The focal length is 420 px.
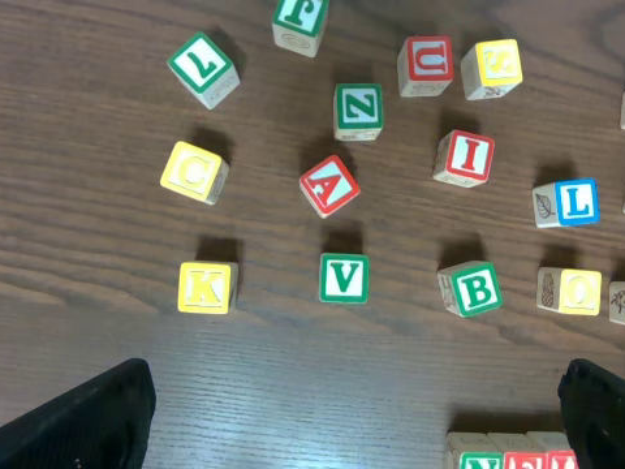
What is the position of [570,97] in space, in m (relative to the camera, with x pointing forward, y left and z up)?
(0.303, -0.197, 0.105)

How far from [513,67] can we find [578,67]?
0.077 meters

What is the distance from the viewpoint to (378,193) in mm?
298

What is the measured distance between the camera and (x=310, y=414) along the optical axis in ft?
0.961

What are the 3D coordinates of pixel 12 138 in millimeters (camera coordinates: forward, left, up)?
(296, 196, 63)

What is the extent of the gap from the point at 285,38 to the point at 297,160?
81 millimetres

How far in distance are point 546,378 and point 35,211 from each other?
37.5cm

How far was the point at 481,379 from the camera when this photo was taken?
0.969 ft

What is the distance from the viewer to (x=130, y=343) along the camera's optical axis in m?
0.293

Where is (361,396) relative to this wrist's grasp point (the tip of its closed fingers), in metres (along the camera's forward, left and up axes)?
(0.199, -0.026, -0.080)

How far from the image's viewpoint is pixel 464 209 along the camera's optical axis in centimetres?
29.9

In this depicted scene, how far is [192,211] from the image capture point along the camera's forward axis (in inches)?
11.67

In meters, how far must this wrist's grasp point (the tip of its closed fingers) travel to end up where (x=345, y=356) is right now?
0.207

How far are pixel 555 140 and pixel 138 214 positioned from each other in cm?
30.5

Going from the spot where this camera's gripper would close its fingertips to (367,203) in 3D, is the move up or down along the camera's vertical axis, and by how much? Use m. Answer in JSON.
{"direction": "up", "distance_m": 0.056}

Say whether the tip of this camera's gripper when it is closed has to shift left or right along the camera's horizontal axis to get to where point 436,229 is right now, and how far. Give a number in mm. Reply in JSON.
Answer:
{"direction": "right", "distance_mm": 82}

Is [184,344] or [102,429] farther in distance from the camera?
[184,344]

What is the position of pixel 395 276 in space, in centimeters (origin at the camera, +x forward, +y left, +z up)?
(29.7, -5.9, -3.0)

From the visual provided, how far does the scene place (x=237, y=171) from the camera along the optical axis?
298 millimetres

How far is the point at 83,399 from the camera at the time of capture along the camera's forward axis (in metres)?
0.078

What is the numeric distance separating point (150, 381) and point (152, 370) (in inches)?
8.33

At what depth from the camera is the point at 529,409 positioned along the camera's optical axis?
11.62 inches

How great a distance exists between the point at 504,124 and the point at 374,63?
10.6 cm

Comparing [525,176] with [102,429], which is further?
[525,176]
